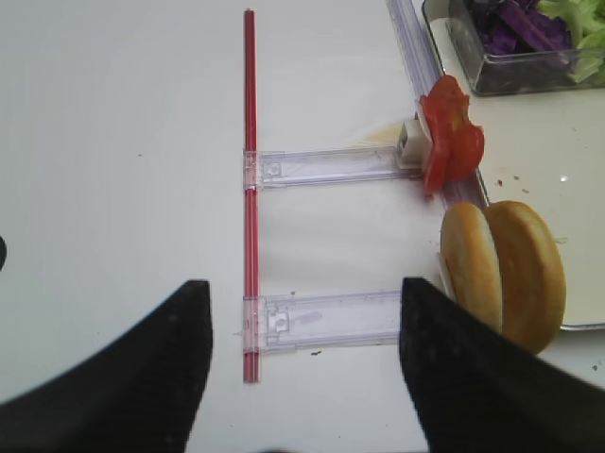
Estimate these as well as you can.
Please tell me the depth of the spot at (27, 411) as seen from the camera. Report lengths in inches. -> Looks like 2.4in.
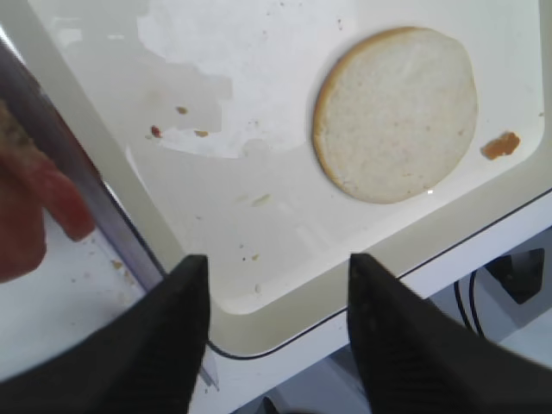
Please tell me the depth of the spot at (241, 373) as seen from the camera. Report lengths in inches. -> Looks like 10.6in.
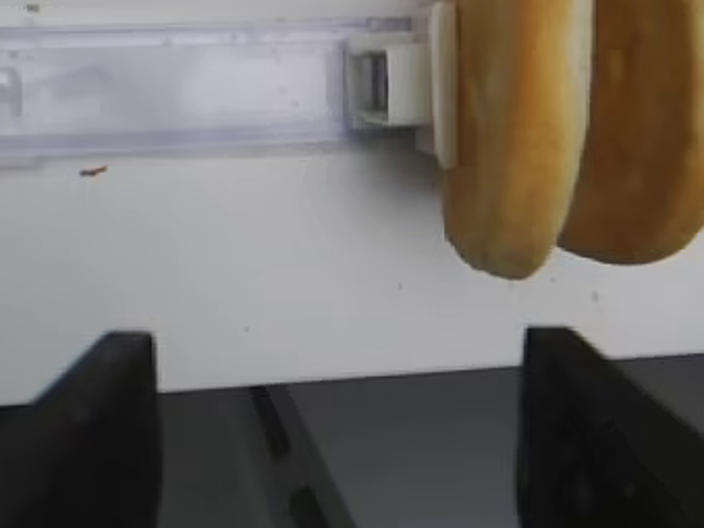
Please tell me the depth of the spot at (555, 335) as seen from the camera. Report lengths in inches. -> Looks like 4.6in.
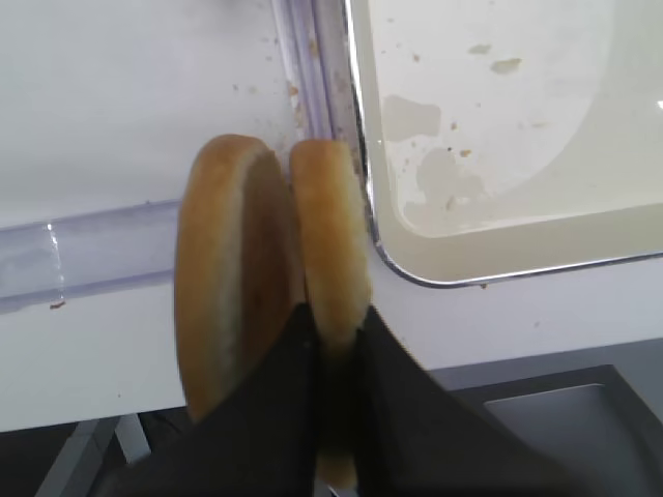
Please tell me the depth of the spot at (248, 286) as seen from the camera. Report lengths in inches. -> Looks like 4.9in.
